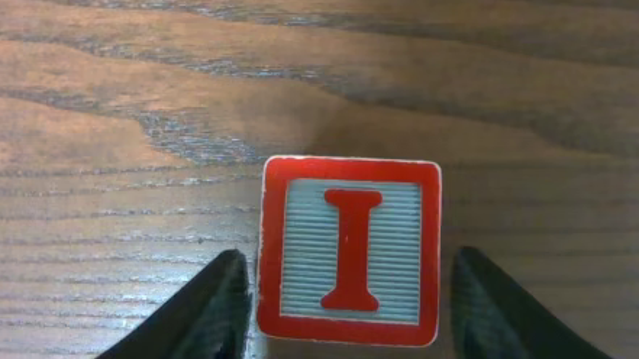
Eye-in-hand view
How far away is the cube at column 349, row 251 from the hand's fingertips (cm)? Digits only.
2.2
